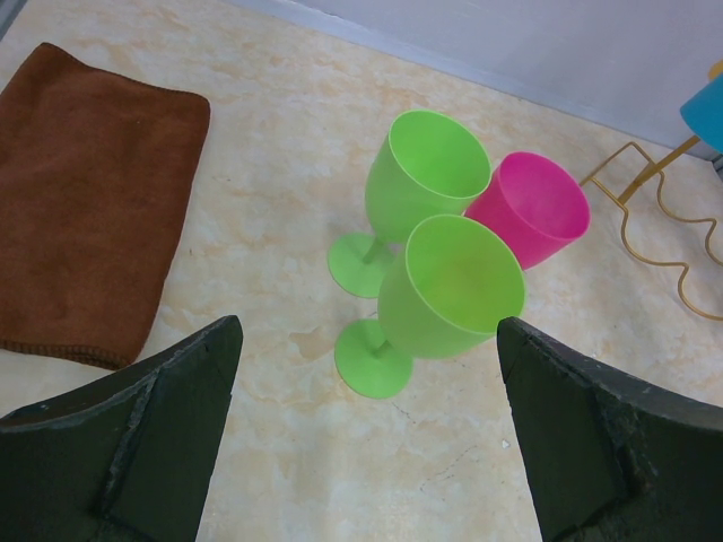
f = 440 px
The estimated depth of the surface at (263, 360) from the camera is 37 cm.
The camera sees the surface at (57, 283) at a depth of 32 cm.
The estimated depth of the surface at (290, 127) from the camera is 51 cm.
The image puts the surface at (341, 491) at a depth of 34 cm.
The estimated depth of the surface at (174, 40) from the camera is 51 cm.
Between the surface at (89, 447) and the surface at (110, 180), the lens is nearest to the surface at (89, 447).
